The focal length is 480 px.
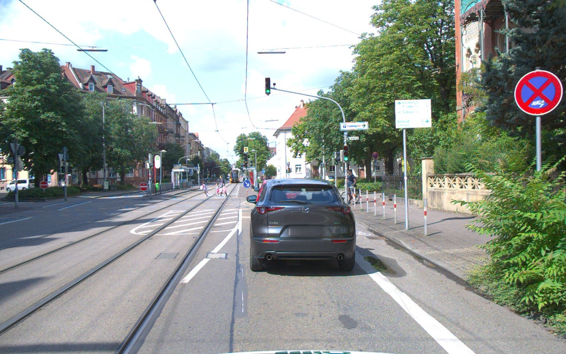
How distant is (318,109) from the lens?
45.1 metres

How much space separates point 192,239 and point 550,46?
29.2 feet

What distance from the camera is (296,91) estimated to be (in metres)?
28.8

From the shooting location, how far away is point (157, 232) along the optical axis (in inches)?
551

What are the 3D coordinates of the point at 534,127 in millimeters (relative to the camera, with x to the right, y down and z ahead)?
(6700, -1215, 12933)

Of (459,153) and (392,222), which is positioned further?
(459,153)

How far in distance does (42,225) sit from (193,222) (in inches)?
243

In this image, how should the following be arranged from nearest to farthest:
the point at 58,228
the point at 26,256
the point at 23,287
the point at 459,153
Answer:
the point at 23,287
the point at 26,256
the point at 58,228
the point at 459,153

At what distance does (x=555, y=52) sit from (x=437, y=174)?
9634 mm

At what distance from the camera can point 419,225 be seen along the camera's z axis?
14.2 meters

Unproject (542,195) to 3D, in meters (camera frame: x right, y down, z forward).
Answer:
(3.32, 0.26, 6.20)

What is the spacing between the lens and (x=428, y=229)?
43.0 feet

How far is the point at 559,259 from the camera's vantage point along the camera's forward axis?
209 inches

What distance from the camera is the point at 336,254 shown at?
24.4 ft

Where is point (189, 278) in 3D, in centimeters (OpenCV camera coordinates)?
(-151, 152, 734)

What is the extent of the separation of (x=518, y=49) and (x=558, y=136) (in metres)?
5.51

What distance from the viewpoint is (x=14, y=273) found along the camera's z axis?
26.5ft

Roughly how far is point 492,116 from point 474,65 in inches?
712

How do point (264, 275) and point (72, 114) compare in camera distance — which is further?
point (72, 114)

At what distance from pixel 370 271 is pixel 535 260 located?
2971mm

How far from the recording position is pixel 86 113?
5274cm

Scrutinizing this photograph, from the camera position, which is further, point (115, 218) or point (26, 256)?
point (115, 218)

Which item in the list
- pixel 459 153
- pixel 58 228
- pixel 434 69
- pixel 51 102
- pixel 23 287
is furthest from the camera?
pixel 51 102
